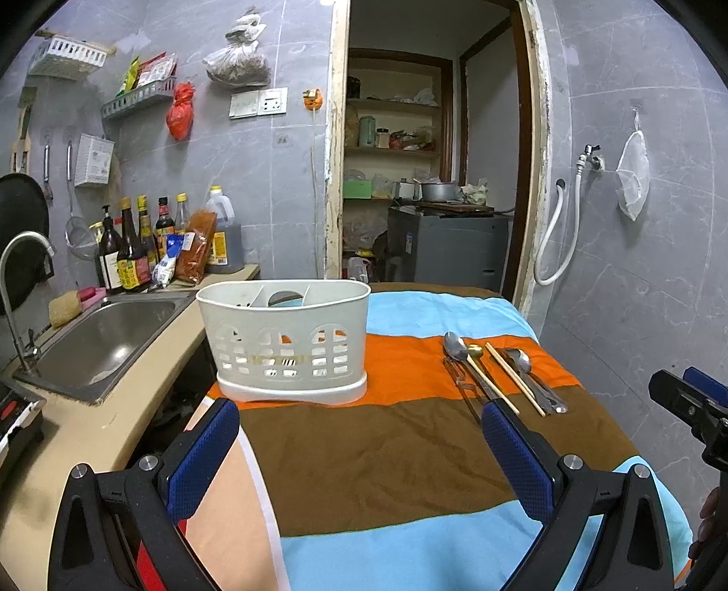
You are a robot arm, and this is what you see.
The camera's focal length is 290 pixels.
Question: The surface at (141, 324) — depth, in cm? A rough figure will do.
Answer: It's roughly 60 centimeters from the lens.

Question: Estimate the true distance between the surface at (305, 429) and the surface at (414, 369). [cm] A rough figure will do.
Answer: roughly 17 centimeters

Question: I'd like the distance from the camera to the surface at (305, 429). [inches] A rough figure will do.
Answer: Close to 11 inches.

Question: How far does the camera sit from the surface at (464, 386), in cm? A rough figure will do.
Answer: 35 centimeters.

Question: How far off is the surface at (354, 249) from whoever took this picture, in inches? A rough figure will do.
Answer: The camera is 81 inches from the surface at (354, 249).

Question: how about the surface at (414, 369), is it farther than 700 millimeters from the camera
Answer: no

